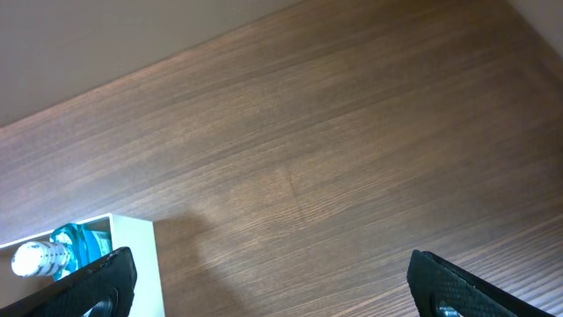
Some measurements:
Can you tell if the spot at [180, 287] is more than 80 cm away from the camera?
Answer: No.
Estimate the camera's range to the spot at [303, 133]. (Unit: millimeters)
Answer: Roughly 465 mm.
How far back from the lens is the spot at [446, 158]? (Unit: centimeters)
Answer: Roughly 43.0 cm.
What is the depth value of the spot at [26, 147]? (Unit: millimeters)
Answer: Roughly 507 mm.
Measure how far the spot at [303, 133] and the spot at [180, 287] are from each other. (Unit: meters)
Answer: Roughly 0.294 m.
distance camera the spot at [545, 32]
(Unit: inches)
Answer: Roughly 18.9 in.
